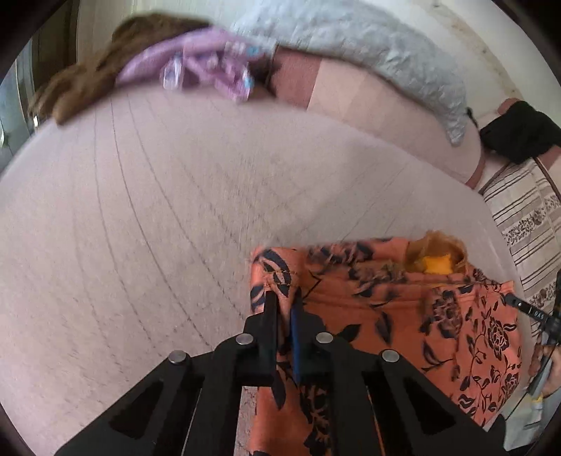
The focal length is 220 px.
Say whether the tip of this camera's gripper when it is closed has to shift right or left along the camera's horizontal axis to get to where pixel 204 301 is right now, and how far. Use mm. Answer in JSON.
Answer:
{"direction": "left", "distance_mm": 56}

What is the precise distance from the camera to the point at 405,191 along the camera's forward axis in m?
0.328

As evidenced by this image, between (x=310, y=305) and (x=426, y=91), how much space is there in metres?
0.526

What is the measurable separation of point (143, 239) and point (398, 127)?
0.579 metres

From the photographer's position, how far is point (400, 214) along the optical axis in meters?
0.285

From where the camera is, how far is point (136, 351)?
4.44 inches

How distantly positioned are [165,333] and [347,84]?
21.20 inches

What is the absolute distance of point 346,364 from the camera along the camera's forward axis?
0.215ft

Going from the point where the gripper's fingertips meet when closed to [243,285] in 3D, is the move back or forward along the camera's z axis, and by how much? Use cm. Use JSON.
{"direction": "forward", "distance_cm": 3.6}

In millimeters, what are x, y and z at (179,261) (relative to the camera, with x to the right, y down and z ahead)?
(-81, 18, 161)

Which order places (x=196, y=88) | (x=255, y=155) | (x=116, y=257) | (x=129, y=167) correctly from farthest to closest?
(x=196, y=88) > (x=255, y=155) > (x=129, y=167) > (x=116, y=257)

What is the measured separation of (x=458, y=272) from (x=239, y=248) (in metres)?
0.300

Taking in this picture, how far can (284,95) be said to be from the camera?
0.417 m

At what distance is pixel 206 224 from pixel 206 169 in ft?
0.251

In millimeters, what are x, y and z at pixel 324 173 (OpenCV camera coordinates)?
(60, -90, 280)

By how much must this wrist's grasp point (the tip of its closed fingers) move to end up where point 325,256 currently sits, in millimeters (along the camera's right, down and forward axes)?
(40, -20, 55)

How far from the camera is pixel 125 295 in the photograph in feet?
0.433

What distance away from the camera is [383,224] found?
10.19 inches

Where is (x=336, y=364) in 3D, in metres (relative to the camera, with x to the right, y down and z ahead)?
(0.020, 0.044, 0.065)

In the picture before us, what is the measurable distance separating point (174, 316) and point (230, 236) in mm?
84

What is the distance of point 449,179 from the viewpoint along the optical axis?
48.0 cm

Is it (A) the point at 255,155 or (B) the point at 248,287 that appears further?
(A) the point at 255,155

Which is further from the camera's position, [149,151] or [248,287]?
[149,151]

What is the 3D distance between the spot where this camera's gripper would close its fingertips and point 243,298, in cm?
4.2

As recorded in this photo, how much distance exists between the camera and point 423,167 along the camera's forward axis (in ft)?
1.424

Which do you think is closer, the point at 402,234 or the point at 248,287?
the point at 248,287

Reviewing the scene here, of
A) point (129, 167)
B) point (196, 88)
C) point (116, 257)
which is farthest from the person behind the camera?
point (196, 88)
